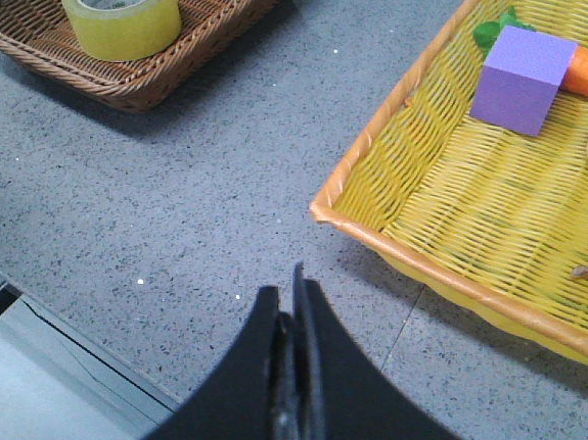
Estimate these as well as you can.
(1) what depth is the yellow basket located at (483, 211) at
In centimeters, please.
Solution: 38.6 cm
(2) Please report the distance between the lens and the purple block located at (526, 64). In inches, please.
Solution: 15.9 in
